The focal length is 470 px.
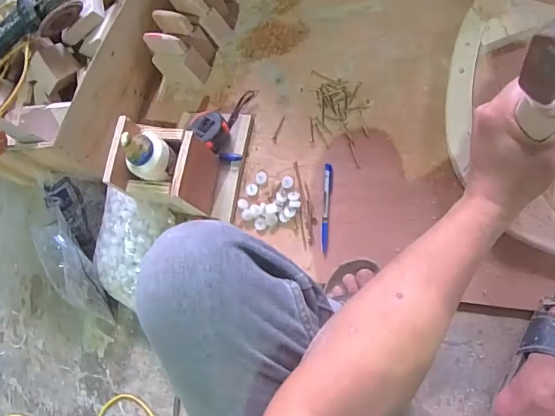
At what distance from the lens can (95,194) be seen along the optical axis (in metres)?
0.81

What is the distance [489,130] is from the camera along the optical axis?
329 mm

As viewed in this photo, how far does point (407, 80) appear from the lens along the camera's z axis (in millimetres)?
784

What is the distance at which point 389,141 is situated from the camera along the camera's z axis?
0.76m

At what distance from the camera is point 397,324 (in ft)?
1.01

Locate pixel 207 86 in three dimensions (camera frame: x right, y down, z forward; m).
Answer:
(-0.146, -0.225, 0.869)

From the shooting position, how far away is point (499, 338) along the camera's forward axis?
65.3 cm

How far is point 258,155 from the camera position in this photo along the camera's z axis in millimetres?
812

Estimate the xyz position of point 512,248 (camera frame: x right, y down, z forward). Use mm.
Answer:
(375, 62, 679)

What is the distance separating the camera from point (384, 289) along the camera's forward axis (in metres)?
0.33

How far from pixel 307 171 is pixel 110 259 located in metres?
0.37

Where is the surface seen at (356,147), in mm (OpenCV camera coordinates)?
(130, -101, 773)

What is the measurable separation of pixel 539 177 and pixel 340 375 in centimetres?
21.4

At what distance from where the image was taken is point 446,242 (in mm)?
339
